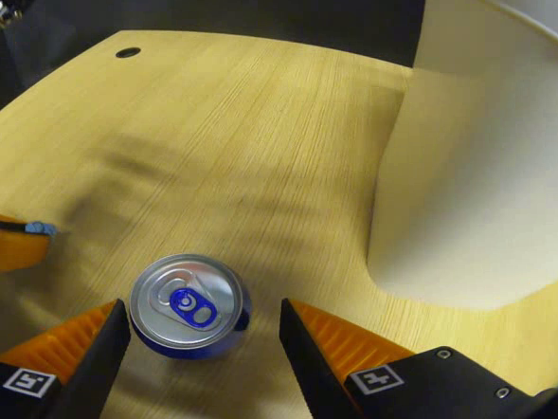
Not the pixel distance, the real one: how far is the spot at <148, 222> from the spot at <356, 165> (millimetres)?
Close to 223 millimetres.
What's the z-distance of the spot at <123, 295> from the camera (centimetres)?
I'd estimate 22 centimetres.
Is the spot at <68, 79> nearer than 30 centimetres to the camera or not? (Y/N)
N
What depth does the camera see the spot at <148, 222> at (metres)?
0.26 metres from the camera.
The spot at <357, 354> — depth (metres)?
The spot at <357, 354> sits about 0.10 metres away.
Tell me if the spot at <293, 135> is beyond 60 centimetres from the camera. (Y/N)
N
